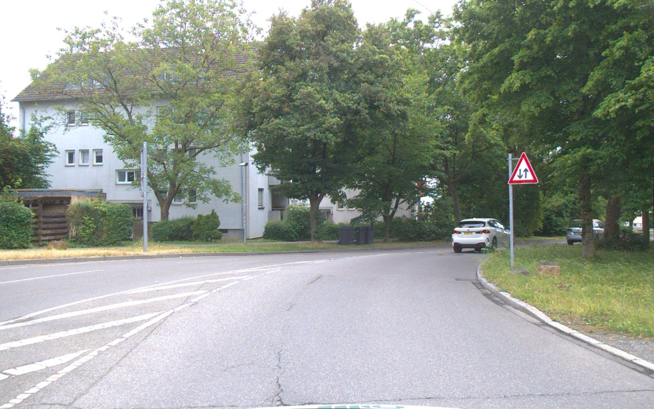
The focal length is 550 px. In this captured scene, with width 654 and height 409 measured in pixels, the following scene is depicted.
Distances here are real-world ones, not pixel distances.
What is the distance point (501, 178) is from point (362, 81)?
21.9 metres

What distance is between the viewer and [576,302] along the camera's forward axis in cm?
847

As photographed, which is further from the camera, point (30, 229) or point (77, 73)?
point (77, 73)

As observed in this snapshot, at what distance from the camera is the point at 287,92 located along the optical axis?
904 inches

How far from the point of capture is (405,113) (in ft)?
84.5

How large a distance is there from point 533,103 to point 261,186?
28109 millimetres

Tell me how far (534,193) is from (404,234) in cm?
1342

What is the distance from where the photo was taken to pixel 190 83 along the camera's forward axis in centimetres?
2944

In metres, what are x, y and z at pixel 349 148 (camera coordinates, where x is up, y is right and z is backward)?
(2.59, 0.91, -28.21)

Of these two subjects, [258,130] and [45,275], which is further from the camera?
[258,130]

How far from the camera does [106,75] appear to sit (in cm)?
3517

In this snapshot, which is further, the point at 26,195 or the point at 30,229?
the point at 26,195

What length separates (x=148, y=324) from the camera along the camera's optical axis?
6.95m

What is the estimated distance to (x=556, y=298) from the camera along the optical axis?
8.80 metres

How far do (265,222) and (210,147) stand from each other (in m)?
10.2

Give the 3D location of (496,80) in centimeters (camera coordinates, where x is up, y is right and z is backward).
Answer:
(323, 463, -1554)

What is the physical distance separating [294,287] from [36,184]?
26091 millimetres

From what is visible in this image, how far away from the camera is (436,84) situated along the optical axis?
34930mm

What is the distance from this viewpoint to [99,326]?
6.73 meters

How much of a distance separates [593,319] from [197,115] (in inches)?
1152

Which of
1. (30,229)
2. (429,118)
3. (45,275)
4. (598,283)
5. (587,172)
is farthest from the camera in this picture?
(429,118)

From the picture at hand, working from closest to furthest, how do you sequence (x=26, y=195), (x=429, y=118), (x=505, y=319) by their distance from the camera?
(x=505, y=319)
(x=26, y=195)
(x=429, y=118)

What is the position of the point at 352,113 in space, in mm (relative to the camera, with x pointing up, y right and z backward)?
(3704, 878, -24327)
